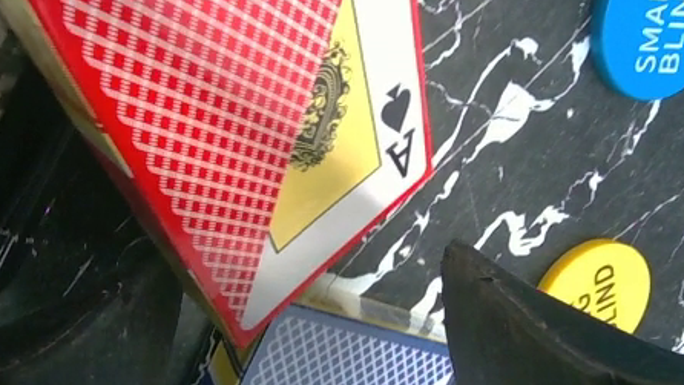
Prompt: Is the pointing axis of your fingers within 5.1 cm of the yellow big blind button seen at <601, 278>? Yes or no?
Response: no

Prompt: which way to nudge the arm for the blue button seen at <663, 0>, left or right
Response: Right, judging by the image.

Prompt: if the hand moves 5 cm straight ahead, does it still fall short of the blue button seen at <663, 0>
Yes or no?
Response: yes

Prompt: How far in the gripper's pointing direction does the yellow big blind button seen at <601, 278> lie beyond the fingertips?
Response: 0.03 m from the fingertips.

